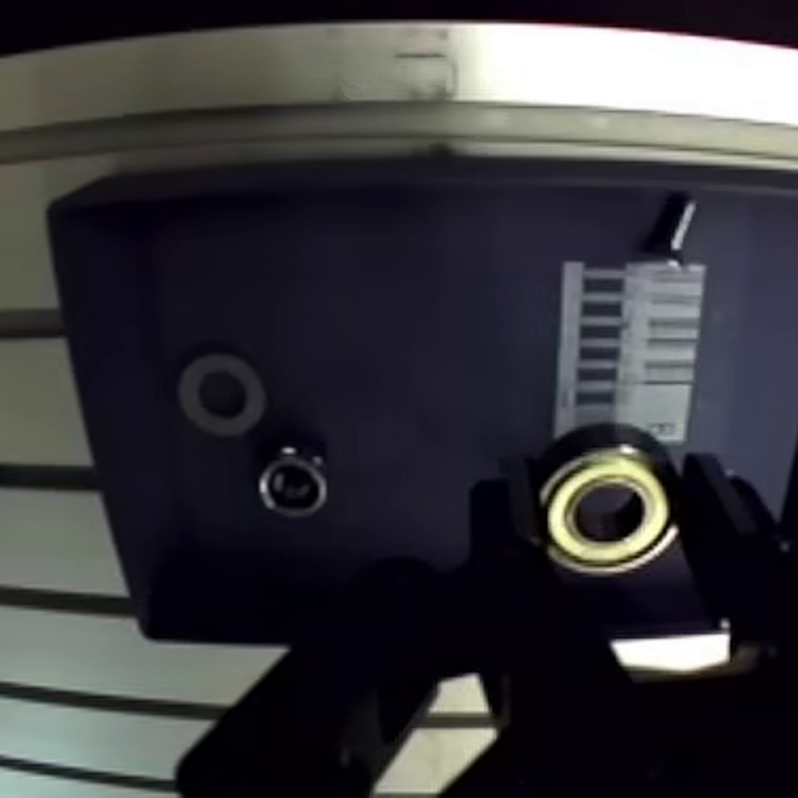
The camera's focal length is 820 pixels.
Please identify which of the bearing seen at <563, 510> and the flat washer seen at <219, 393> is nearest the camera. bearing
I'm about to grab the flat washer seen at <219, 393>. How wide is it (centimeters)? 2.3
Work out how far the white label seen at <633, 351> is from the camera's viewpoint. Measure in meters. 0.204
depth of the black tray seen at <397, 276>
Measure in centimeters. 19.5
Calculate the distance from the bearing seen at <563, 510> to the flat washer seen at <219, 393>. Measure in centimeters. 9.3
